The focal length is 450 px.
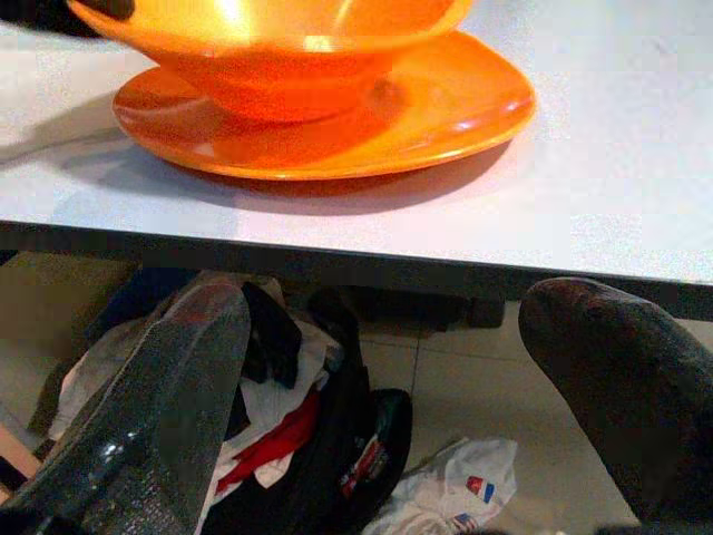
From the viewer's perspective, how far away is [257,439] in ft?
2.071

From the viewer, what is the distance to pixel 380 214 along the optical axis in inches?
6.84

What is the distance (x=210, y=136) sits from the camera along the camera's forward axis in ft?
0.696

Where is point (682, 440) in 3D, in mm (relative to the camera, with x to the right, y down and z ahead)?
(45, 23, 61)

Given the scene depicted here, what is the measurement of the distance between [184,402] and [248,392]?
0.610 meters

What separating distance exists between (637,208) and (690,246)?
2.5cm

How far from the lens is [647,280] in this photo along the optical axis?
13.9 centimetres

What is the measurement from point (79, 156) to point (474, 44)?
0.227 metres

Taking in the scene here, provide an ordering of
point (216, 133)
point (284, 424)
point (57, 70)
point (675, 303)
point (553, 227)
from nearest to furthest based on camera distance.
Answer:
point (675, 303), point (553, 227), point (216, 133), point (57, 70), point (284, 424)

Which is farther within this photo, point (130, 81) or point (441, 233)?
point (130, 81)

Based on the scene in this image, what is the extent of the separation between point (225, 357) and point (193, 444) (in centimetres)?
1.8

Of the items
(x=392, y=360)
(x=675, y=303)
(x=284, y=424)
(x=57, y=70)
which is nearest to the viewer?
(x=675, y=303)

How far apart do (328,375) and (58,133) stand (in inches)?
21.46

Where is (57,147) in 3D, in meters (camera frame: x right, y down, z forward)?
(-0.156, -0.063, 0.231)

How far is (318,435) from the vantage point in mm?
659

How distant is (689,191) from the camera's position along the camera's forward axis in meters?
0.179

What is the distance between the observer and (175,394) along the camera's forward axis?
0.209 ft

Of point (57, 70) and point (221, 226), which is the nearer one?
point (221, 226)

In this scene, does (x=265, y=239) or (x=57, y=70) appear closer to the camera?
(x=265, y=239)

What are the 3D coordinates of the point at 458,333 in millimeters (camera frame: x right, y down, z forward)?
(233, 151, 1036)

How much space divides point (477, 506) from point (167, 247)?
728mm

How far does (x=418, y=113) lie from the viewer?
0.747 feet

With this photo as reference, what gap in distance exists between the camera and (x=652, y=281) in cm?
13.9
